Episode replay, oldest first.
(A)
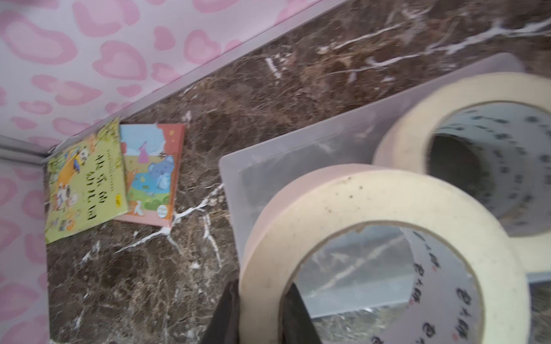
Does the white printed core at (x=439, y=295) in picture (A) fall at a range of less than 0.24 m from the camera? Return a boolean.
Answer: True
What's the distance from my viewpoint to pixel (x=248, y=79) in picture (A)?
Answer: 0.320 m.
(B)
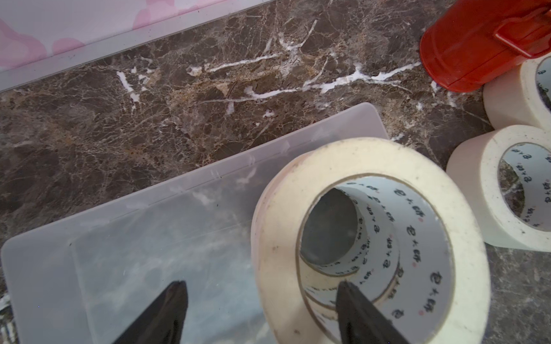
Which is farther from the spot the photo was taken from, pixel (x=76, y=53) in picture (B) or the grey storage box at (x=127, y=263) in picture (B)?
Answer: Pixel (x=76, y=53) in picture (B).
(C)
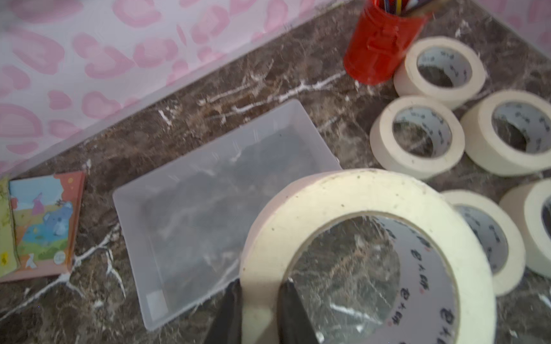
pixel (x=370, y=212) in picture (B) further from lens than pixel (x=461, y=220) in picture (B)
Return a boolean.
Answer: True
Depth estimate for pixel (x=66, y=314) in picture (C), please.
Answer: 0.281 m.
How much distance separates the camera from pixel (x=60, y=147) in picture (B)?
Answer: 0.191 m.
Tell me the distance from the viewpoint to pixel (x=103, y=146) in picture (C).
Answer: 0.360 m.
